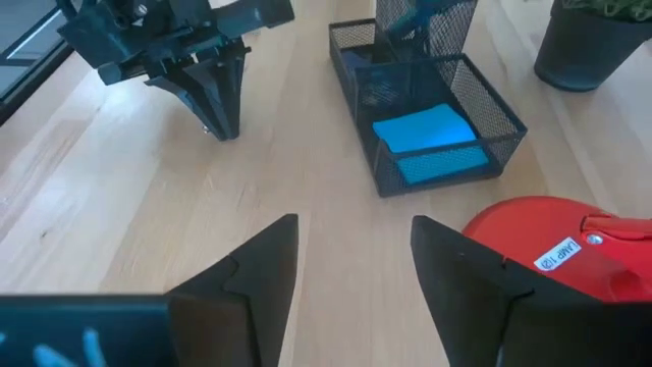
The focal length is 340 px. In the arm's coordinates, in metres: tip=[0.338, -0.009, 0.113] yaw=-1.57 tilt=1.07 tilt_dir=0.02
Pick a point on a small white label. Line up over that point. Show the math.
Small white label: pixel (560, 251)
Going straight down, the gripper lands at: (347, 345)
Gap right in the image ≈ 0.135 m
Gap up in the image ≈ 0.046 m
Image right, in the arm's axes = (cos(yaw), sin(yaw)) = (cos(-1.57), sin(-1.57)) = (0.001, -1.000)
Image up, in the arm's axes = (-sin(yaw), cos(yaw)) = (1.000, 0.001)
Move = gap right × image right + gap up × image up = 0.135 × (0.001, -1.000) + 0.046 × (1.000, 0.001) = (0.046, -0.135) m
Goal = tip + move = (0.338, -0.009) + (0.046, -0.135) = (0.384, -0.144) m
Length of the move = √(0.046² + (-0.135)²) = 0.143 m
Lined up to begin with (within 0.02 m)? 0.143 ≥ 0.02, so no
